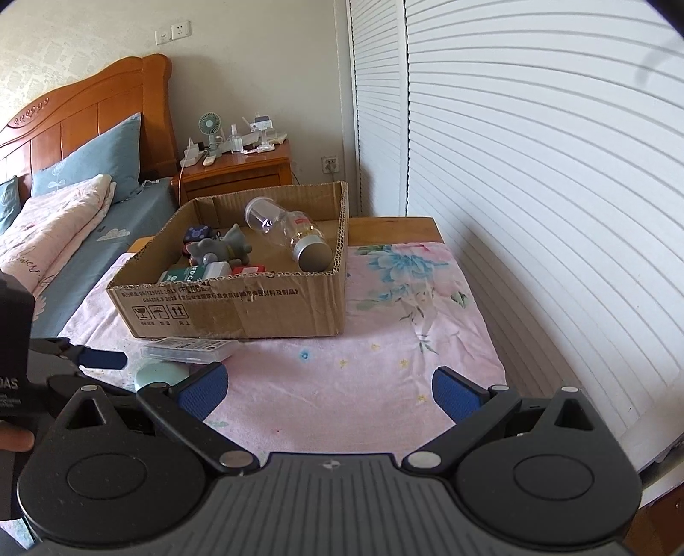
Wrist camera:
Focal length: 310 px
how far away is the louvred doors at (535,171) from the camera in this shot
[inches] Answer in a sentence.
Along the camera's viewing axis, the louvred doors at (535,171) are 12.8 inches out.
distance from camera to the spot at pixel (554,326), in inches? Answer in a sentence.
The spot at pixel (554,326) lies at roughly 13.3 inches from the camera.
how far away is the spot at pixel (212,180) from the camera in this shot
[inches] Answer in a sentence.
The distance between the camera and the spot at pixel (212,180) comes out to 43.7 inches.
Checking: how far is the spot at pixel (352,214) from my camera right now, in inches? Answer in a sentence.
The spot at pixel (352,214) is at a depth of 66.6 inches.
Depth estimate for the spot at pixel (170,176), please. [inches] Answer in a sentence.
The camera sees the spot at pixel (170,176) at a depth of 47.7 inches.
what's the gap in depth from the spot at pixel (600,351) to the spot at pixel (256,125)
[inches] Answer in a sentence.
Seen from the camera, the spot at pixel (256,125) lies further off than the spot at pixel (600,351) by about 35.1 inches.
